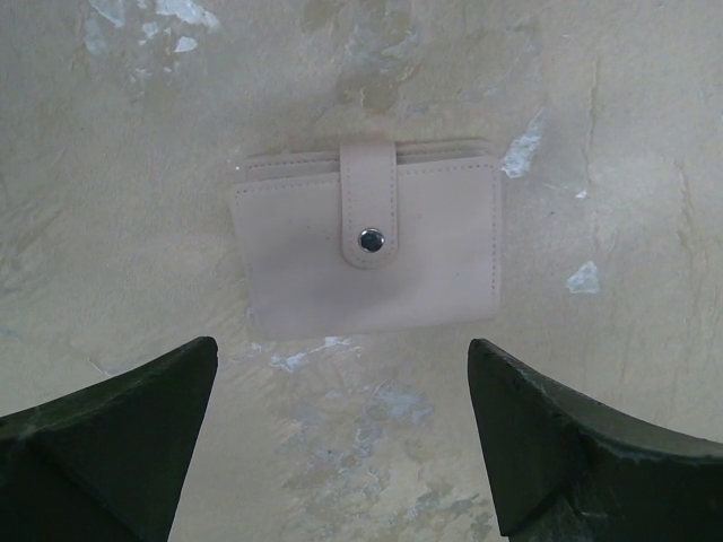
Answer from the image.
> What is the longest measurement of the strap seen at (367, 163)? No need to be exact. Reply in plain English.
The longest side of the strap seen at (367, 163) is approximately 5 centimetres.
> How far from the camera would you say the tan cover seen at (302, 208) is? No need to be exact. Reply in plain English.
The distance between the camera and the tan cover seen at (302, 208) comes out to 17 centimetres.
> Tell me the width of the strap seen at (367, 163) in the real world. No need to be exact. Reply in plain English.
The real-world width of the strap seen at (367, 163) is close to 2 centimetres.
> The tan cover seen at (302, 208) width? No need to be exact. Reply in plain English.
The real width of the tan cover seen at (302, 208) is roughly 10 centimetres.
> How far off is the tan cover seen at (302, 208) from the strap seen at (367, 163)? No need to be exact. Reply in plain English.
A straight line from the strap seen at (367, 163) to the tan cover seen at (302, 208) would be 3 centimetres long.
